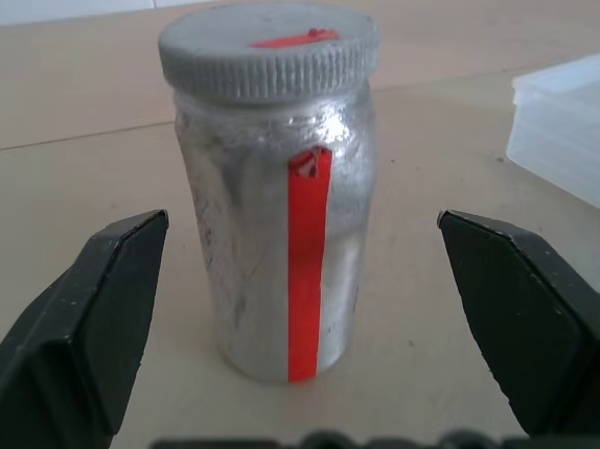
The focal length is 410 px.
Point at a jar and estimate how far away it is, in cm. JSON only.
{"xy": [276, 210], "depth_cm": 10.0}
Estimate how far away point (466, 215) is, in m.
0.094
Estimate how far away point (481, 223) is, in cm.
8.5
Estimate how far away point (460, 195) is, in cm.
22.5
